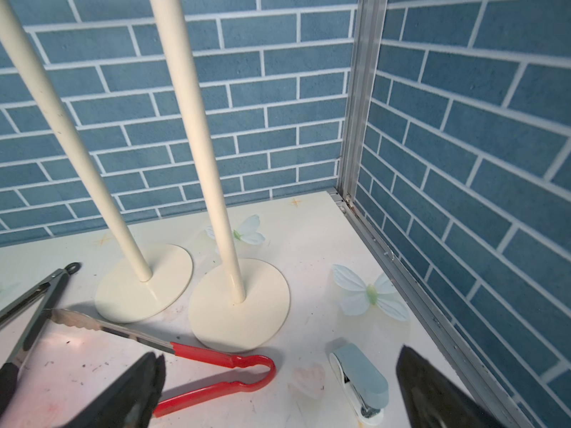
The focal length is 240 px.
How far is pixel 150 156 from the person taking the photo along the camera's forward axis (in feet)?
1.476

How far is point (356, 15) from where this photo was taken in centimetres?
41.5

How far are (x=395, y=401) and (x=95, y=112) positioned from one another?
1.866 feet

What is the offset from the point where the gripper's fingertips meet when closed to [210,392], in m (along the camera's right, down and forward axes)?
(-0.074, 0.120, 0.146)

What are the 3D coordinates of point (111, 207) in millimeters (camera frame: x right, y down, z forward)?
(-216, -7, 285)

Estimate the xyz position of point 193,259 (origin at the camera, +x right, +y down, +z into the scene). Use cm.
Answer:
(-15.9, 7.3, 40.2)

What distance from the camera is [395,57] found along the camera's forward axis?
1.302 feet

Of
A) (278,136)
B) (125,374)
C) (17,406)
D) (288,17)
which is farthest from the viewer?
(278,136)

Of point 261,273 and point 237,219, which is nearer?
point 261,273

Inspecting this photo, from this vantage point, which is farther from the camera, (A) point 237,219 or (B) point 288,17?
(A) point 237,219

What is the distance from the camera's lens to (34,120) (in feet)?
1.250

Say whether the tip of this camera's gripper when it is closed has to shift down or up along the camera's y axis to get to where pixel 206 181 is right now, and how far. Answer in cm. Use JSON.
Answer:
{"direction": "up", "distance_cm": 8.0}

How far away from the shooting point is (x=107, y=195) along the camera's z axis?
0.916 feet

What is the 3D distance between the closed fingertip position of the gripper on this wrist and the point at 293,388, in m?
0.203

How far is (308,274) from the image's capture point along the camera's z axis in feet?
1.243

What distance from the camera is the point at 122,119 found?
40.8 cm

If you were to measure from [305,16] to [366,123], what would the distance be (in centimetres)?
20.3

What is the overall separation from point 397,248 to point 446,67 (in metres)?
0.271

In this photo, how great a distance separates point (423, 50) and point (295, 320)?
38.5 cm

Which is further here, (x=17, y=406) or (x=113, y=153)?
(x=113, y=153)

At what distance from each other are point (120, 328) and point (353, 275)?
331 mm

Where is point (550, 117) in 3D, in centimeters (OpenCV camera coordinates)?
(23.0, -7.8, 22.7)

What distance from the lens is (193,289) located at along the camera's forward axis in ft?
1.164

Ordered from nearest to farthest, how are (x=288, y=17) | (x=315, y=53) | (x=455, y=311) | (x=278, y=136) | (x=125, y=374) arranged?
1. (x=125, y=374)
2. (x=455, y=311)
3. (x=288, y=17)
4. (x=315, y=53)
5. (x=278, y=136)

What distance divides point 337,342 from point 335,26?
454 millimetres

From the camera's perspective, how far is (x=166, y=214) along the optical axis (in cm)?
52.3

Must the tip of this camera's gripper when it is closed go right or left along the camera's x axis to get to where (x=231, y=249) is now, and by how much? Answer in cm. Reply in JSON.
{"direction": "left", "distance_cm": 5.8}
